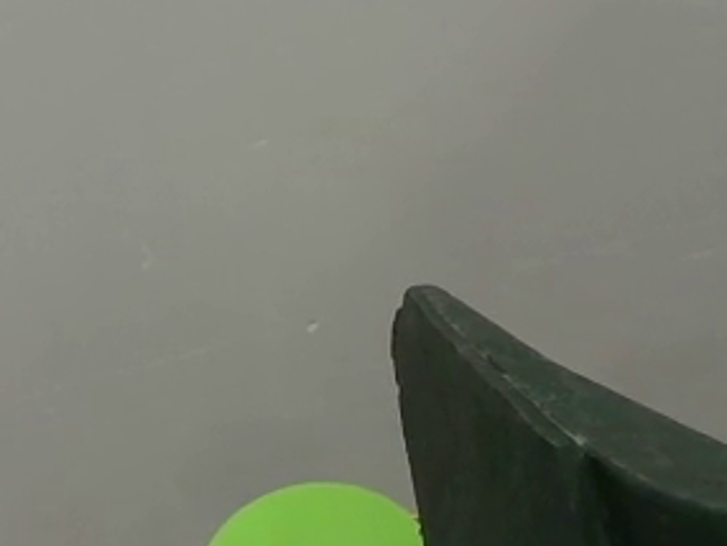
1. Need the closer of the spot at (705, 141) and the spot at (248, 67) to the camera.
The spot at (248, 67)
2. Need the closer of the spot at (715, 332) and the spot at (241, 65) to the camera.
The spot at (241, 65)
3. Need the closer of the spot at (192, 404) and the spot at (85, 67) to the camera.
The spot at (85, 67)
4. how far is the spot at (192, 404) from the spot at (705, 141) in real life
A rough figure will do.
Approx. 11 inches
